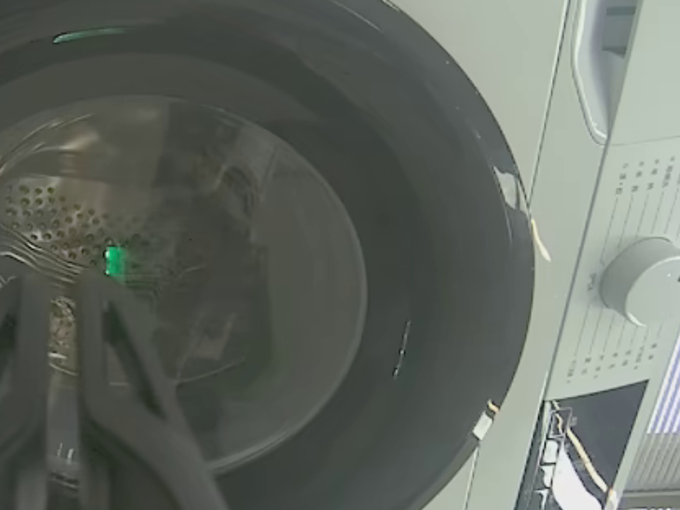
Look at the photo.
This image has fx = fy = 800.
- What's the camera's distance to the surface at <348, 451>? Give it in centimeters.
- 57.7 centimetres
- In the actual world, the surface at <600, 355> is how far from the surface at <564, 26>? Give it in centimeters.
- 24.1 centimetres
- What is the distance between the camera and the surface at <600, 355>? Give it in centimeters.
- 62.7 centimetres
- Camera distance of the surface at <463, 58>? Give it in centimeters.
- 48.8 centimetres
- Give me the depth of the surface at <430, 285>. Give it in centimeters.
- 52.2 centimetres
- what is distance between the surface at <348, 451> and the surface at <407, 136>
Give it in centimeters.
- 22.6 centimetres
